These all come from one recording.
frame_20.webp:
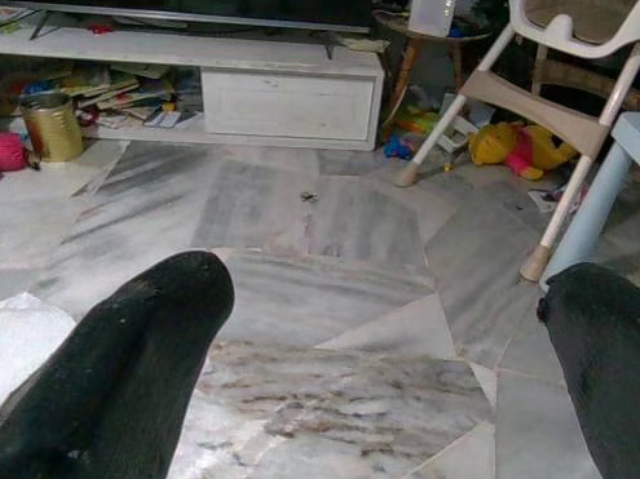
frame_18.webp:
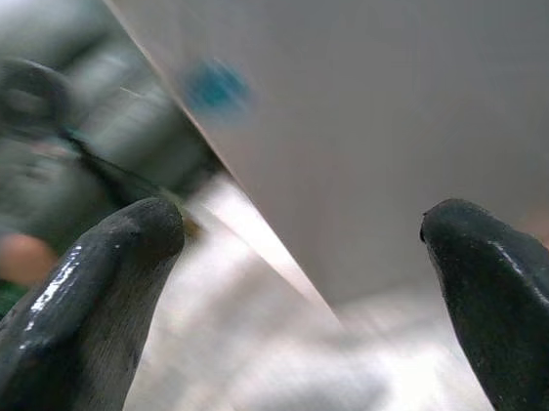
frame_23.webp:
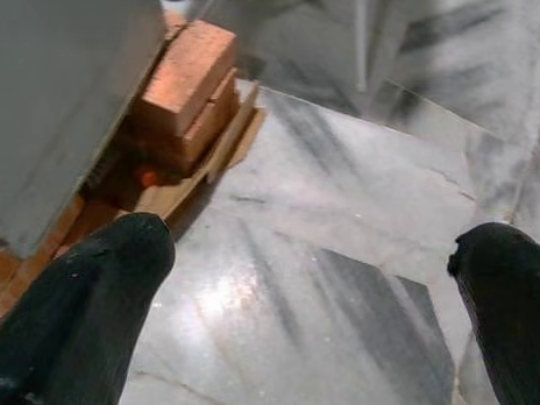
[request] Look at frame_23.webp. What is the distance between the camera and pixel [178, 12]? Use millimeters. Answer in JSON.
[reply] {"value_mm": 1153}
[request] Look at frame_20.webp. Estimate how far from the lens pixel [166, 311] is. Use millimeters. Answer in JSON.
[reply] {"value_mm": 77}
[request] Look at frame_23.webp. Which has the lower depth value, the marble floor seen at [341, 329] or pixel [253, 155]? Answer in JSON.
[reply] {"value": "marble floor seen at [341, 329]"}
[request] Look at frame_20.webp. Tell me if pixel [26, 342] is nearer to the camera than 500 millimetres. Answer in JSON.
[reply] {"value": false}
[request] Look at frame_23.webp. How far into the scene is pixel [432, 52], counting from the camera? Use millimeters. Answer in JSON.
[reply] {"value_mm": 1128}
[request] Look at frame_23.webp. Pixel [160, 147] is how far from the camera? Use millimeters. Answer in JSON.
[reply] {"value_mm": 857}
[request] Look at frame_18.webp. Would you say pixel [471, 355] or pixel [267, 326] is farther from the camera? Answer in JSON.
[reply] {"value": "pixel [267, 326]"}
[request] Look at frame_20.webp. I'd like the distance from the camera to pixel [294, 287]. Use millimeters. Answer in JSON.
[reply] {"value_mm": 1214}
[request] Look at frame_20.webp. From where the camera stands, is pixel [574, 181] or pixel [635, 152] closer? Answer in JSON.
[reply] {"value": "pixel [635, 152]"}
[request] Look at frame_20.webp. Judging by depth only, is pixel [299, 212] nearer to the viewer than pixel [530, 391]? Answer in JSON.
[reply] {"value": false}
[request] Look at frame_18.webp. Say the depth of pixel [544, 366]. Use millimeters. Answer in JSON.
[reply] {"value_mm": 62}
